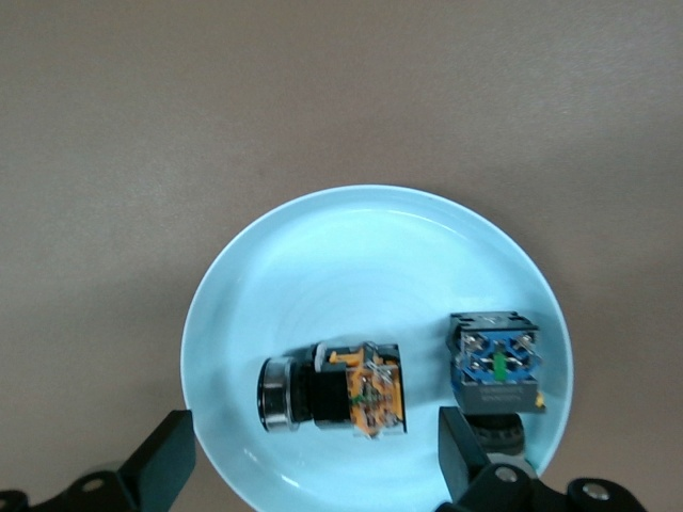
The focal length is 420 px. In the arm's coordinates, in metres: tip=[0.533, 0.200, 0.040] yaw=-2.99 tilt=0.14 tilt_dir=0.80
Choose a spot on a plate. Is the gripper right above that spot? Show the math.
Plate: at (352, 257)
Spot straight below the gripper: (327, 391)
Gap right in the image ~ 0.010 m
Gap up in the image ~ 0.056 m
Image right, in the arm's axes = (cos(yaw), sin(yaw)) = (cos(-2.99), sin(-2.99)) = (-0.989, -0.151)
Image up, in the arm's axes = (-sin(yaw), cos(yaw)) = (0.151, -0.989)
Move = gap right * image right + gap up * image up = 0.010 * (-0.989, -0.151) + 0.056 * (0.151, -0.989) = (-0.001, -0.057) m
Goal = tip + move = (0.533, 0.200) + (-0.001, -0.057) = (0.532, 0.143) m
Length of the move = sqrt((-0.001)**2 + (-0.057)**2) = 0.057 m
Lined up (within 0.02 m)? 0.057 >= 0.02, so no
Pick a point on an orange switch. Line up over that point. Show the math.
Orange switch: at (352, 387)
Spot straight below the gripper: (327, 391)
Gap right in the image ~ 0.011 m
Gap up in the image ~ 0.001 m
Image right, in the arm's axes = (cos(yaw), sin(yaw)) = (cos(-2.99), sin(-2.99)) = (-0.989, -0.151)
Image up, in the arm's axes = (-sin(yaw), cos(yaw)) = (0.151, -0.989)
Move = gap right * image right + gap up * image up = 0.011 * (-0.989, -0.151) + 0.001 * (0.151, -0.989) = (-0.011, -0.003) m
Goal = tip + move = (0.533, 0.200) + (-0.011, -0.003) = (0.522, 0.197) m
Length of the move = sqrt((-0.011)**2 + (-0.003)**2) = 0.011 m
Already lined up (within 0.02 m)? 0.011 < 0.02, so yes
